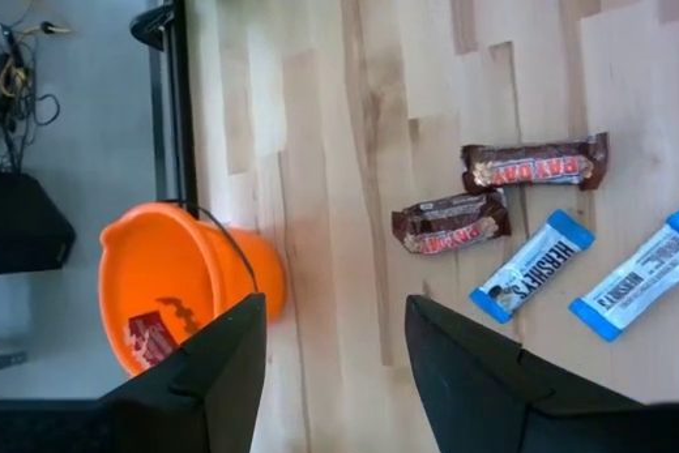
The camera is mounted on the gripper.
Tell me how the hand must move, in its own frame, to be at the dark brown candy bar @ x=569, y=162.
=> right by 0.179 meters, then up by 0.006 meters, then forward by 0.199 meters
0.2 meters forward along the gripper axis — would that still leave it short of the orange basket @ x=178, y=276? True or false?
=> true
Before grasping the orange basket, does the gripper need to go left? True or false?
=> true
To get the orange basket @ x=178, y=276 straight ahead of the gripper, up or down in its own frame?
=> down
